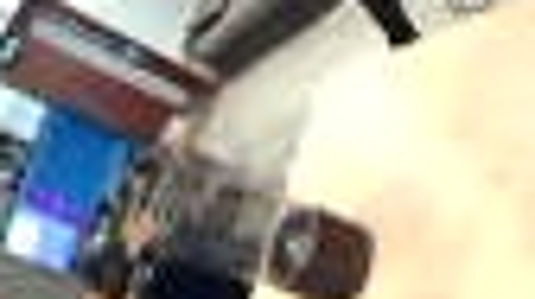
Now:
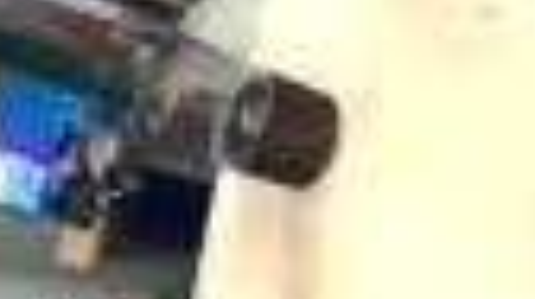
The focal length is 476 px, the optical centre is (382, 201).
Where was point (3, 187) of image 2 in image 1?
[34, 247]
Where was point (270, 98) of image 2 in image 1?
[314, 232]
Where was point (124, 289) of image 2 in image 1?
out of view
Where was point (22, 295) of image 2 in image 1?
out of view
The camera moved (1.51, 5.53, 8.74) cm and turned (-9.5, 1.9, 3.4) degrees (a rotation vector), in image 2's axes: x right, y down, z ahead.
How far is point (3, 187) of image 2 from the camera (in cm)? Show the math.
In image 1: (34, 247)
Lens distortion: too large to triangulate
Depth by eye ≈ 166.5 cm
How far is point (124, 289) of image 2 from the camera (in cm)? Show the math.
In image 1: out of view, so can't triangulate
Depth by eye ≈ 270.2 cm
